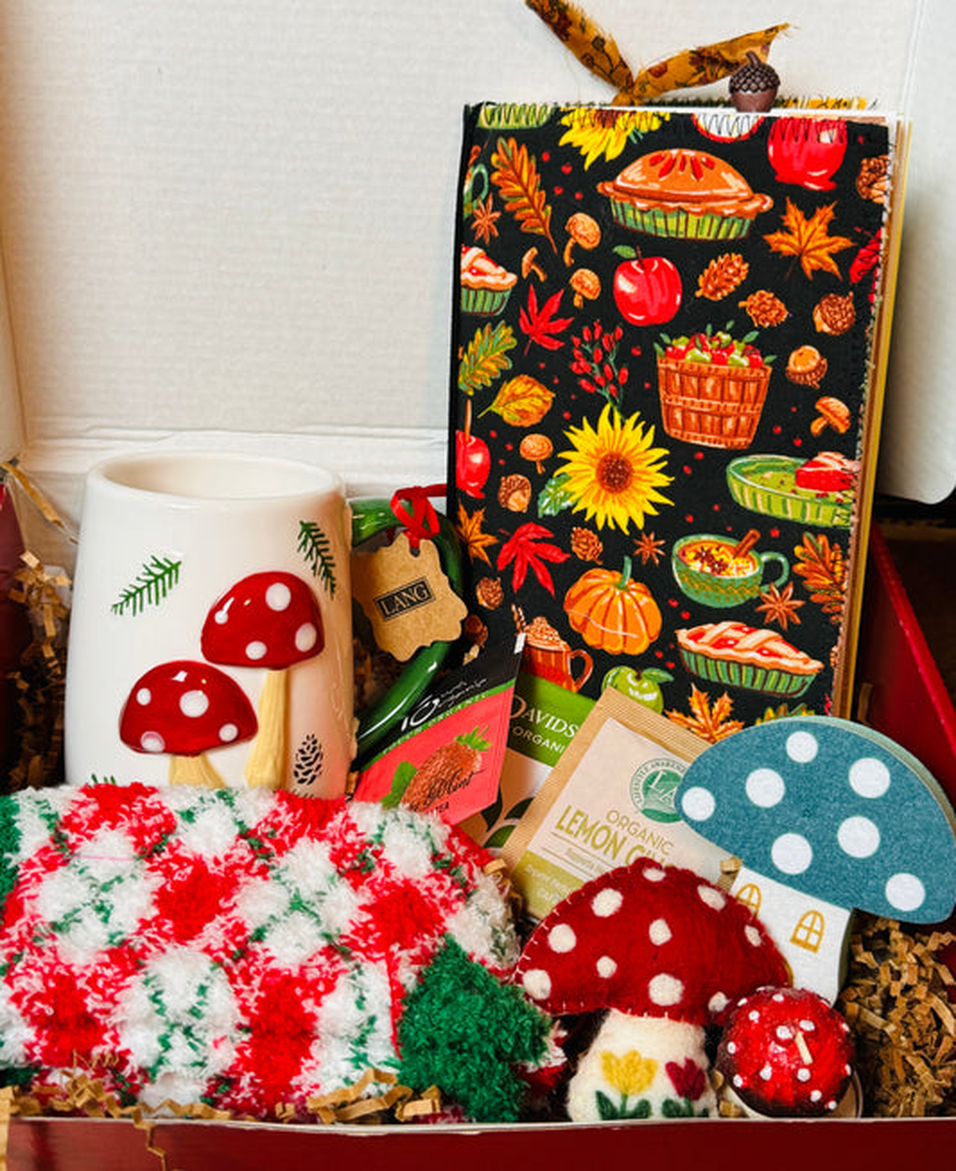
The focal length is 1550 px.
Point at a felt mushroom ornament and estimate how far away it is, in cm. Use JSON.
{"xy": [648, 985], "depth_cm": 43.4}
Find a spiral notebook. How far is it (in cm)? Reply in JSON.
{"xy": [675, 395], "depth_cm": 50.0}
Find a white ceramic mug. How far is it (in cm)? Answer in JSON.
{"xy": [212, 624], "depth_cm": 46.6}
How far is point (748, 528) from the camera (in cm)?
50.1
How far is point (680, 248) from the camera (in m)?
0.489
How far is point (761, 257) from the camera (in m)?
0.482
